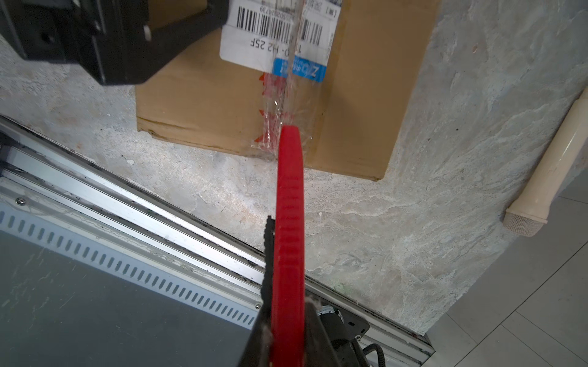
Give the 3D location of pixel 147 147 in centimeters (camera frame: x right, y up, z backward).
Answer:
(-17.6, 6.3, -26.8)

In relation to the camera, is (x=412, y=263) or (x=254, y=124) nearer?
(x=254, y=124)

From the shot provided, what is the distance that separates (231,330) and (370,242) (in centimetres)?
29.2

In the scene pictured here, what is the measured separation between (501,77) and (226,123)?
0.406m

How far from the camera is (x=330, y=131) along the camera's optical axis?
0.166 meters

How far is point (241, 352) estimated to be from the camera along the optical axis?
15.60 inches

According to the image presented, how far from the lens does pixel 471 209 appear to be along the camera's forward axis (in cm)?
37.4

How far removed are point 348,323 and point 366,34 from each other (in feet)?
1.245

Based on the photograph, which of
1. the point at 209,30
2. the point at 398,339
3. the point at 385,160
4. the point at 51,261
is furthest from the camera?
the point at 398,339

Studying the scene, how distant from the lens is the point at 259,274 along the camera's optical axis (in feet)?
1.152

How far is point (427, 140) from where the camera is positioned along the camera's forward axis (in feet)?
1.049

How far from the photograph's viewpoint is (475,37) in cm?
28.1

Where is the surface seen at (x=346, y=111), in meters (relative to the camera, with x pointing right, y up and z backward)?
(0.050, 0.064, -0.163)

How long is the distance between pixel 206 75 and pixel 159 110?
42 millimetres

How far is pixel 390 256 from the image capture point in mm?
383

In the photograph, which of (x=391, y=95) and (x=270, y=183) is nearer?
(x=391, y=95)

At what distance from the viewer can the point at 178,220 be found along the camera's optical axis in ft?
0.994

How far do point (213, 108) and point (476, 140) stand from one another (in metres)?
0.403

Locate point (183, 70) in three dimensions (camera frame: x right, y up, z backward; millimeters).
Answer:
(-69, 83, -142)

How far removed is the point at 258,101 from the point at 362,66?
82 millimetres

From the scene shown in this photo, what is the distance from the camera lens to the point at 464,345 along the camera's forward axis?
1.488ft

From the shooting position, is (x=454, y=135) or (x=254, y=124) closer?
(x=254, y=124)

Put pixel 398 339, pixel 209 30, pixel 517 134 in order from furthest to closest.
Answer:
pixel 398 339 → pixel 517 134 → pixel 209 30
